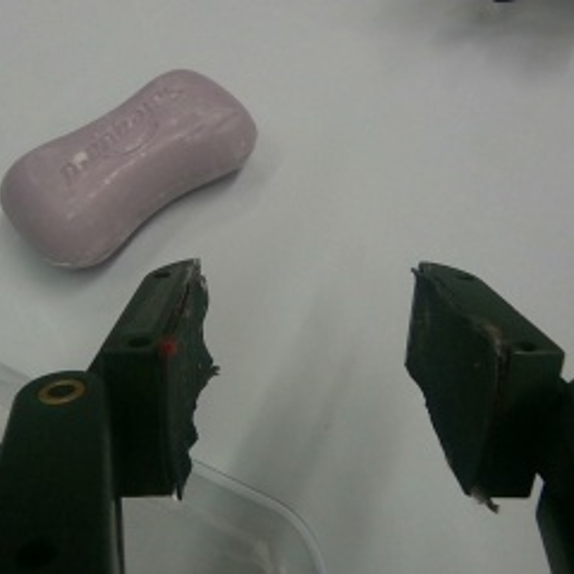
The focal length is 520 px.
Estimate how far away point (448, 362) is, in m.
0.09
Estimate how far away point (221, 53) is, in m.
0.24
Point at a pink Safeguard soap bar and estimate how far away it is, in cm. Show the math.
Pixel: (89, 185)
Edges: (23, 235), (230, 94)
Size in the image = √((230 - 23)² + (235 - 94)²) = 250 px
Physical size ≈ 8.9 cm
Depth = focal length × physical size / size in the image = 520 × 8.9 / 250 = 18.5 cm
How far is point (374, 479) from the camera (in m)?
0.15
